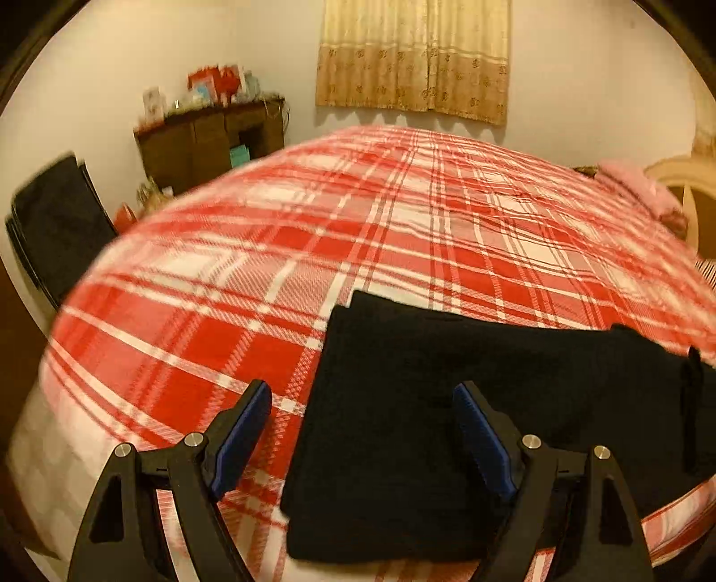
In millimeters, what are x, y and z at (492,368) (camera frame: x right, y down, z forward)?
(73, 33, 137)

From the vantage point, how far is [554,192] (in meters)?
0.529

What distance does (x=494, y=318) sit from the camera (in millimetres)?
190

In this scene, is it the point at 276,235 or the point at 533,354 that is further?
the point at 276,235

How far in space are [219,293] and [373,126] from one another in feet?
4.227

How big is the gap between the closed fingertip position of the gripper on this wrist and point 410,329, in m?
0.038

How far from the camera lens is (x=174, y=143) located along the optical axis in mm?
1171

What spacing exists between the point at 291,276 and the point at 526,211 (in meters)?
0.400

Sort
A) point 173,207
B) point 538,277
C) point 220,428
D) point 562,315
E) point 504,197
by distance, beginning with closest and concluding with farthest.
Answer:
point 220,428 < point 562,315 < point 538,277 < point 173,207 < point 504,197

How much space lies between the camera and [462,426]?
96 millimetres

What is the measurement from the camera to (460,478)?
3.84 inches

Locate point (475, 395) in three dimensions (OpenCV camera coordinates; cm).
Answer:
(4.4, 3.3, 9.5)

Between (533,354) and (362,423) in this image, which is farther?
(533,354)

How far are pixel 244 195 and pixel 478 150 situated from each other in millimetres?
863

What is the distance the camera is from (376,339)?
0.142 m

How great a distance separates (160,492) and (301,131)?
2.655 meters

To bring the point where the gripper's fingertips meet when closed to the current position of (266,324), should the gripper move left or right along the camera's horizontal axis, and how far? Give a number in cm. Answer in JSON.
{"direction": "left", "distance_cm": 5.7}

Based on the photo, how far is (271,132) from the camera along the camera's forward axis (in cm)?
188.3

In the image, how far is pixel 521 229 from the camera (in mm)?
318

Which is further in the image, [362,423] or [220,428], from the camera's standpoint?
[362,423]

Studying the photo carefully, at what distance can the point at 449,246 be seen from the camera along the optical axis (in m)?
0.259

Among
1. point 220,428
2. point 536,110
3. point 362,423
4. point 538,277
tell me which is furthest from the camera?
point 536,110

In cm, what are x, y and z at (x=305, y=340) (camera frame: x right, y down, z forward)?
(-3.2, 1.8, 15.9)

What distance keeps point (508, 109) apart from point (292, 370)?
2.462 metres

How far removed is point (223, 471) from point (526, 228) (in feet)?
1.355

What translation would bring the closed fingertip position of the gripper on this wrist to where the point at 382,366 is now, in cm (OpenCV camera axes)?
(1.1, -0.6, 0.3)

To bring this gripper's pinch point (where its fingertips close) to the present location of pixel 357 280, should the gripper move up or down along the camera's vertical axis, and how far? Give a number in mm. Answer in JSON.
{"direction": "up", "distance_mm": 56}
